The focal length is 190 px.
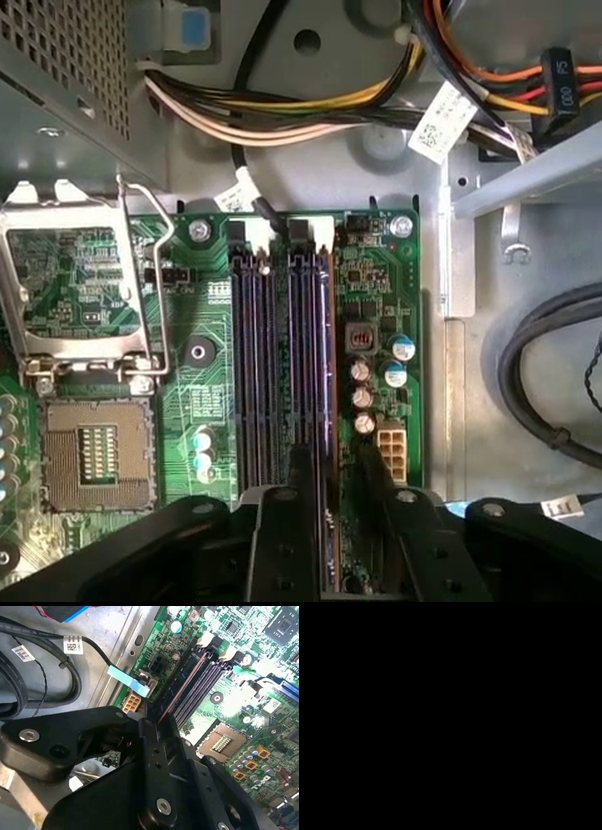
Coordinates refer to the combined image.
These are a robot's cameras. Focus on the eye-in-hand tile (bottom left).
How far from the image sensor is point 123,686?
16.4 cm

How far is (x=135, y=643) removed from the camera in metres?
0.155

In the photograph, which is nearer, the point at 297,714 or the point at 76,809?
the point at 76,809

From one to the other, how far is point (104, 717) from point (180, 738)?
0.170 feet

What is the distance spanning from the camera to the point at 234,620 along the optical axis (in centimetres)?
13.8

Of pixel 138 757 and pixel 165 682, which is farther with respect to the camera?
pixel 165 682

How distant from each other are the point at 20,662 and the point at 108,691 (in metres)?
0.082

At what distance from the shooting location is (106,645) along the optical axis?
16.1 centimetres

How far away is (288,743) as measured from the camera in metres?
0.197

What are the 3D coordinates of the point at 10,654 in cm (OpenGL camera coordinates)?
(-12.2, 5.5, -16.0)

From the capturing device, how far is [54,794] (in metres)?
0.062

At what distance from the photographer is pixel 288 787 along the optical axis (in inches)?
8.90

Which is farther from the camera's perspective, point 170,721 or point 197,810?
point 170,721

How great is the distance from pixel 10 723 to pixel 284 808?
29.3cm

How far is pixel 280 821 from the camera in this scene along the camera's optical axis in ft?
0.706

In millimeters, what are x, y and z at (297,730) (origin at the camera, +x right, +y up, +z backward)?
(152, -13, -187)

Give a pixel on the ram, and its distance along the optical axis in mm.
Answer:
[184,683], 128 mm

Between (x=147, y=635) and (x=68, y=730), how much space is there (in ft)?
0.359
